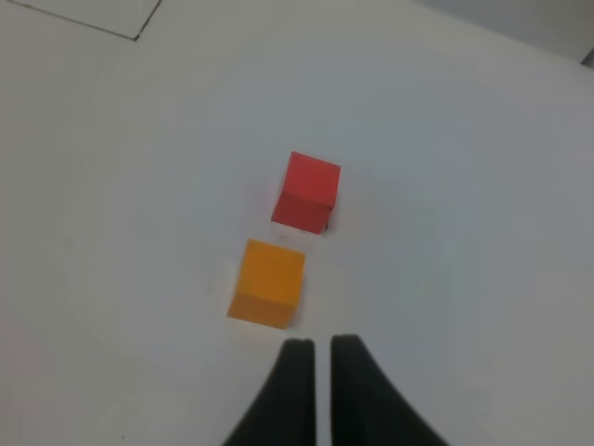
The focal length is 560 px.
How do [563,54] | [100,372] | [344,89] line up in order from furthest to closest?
[563,54]
[344,89]
[100,372]

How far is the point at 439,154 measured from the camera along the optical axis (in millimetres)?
527

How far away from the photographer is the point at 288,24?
0.580 m

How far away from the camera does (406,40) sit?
2.041 feet

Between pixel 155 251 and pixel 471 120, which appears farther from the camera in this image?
pixel 471 120

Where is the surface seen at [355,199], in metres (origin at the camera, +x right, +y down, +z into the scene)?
(0.046, -0.020, 0.467)

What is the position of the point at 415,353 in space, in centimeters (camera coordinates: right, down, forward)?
(8.2, 9.1, 39.8)

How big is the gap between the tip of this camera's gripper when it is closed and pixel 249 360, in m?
0.251

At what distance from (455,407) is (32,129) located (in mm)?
359

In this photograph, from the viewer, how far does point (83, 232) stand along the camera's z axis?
1.255ft

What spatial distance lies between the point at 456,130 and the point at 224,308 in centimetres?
30.7

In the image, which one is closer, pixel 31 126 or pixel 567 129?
pixel 31 126

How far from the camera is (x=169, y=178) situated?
428 millimetres

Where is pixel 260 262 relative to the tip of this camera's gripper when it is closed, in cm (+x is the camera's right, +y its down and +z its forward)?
(-2.7, -0.5, 23.9)

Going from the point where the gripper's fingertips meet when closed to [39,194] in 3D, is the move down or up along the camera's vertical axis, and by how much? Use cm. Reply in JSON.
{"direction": "up", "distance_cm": 5.0}

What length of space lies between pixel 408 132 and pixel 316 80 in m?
0.101

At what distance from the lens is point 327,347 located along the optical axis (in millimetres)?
383

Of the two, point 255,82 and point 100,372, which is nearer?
point 100,372

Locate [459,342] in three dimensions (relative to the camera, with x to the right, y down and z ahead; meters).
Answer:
(0.117, 0.086, 0.414)

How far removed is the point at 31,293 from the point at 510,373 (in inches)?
12.91

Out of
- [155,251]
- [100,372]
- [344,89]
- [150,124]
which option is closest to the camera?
[100,372]

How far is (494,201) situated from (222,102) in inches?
10.11

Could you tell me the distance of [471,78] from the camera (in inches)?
24.12

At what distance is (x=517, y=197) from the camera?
1.711ft

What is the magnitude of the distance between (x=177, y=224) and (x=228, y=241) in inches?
1.51

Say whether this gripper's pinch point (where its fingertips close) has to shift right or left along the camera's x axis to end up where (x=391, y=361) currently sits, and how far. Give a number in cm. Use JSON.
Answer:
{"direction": "right", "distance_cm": 6.1}

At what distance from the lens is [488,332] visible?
426 mm
